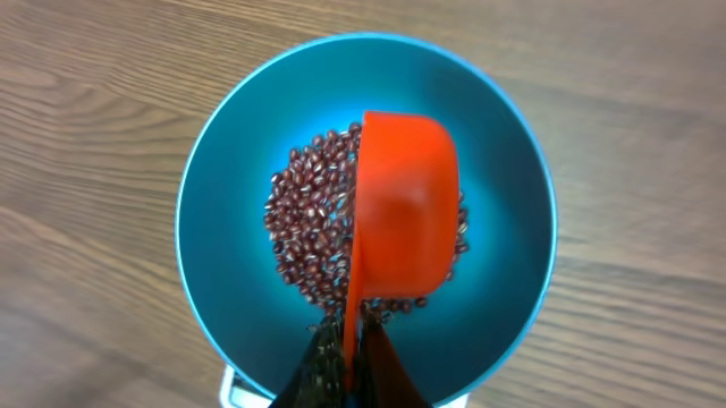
the bowl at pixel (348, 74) depth along approach from the jaw tips (mm) = 124
in-hand camera vertical offset from the gripper's centerline to the bowl (mm; positive means down) = -53
